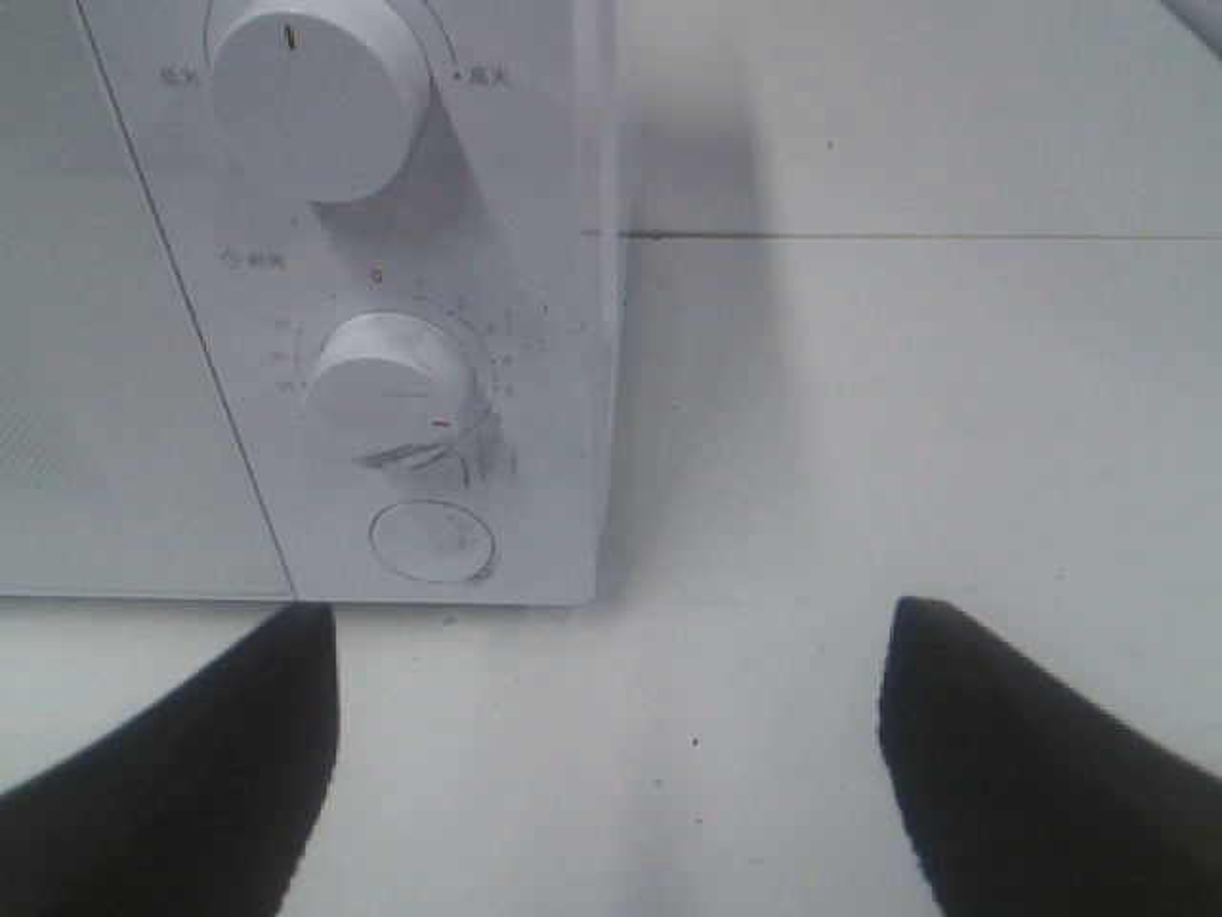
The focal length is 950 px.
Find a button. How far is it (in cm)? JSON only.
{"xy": [432, 539], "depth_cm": 27.7}
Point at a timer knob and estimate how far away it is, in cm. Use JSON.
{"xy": [388, 384], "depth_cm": 21.8}
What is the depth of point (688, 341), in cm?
42.7
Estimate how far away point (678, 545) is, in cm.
33.8
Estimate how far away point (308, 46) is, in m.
0.168
